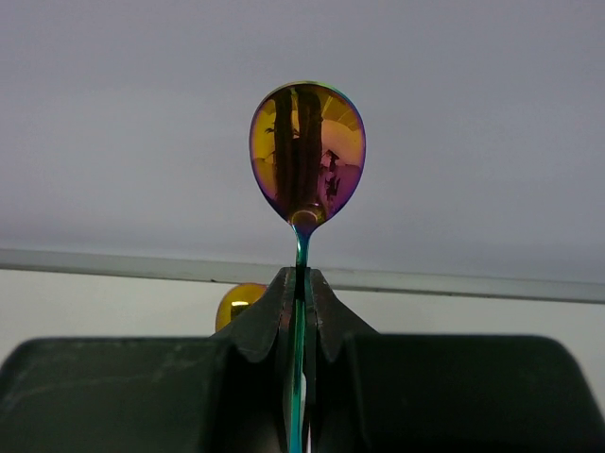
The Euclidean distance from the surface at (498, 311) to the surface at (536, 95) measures 0.22 m.
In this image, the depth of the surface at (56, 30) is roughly 0.25 m.
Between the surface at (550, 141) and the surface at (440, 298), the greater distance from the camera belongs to the surface at (440, 298).
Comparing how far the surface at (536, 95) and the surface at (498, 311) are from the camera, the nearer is the surface at (536, 95).
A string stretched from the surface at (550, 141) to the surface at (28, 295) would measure 0.52 m.
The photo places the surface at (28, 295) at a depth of 0.40 m.
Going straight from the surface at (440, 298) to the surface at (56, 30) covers 0.40 m.
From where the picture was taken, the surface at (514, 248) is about 0.38 m away.
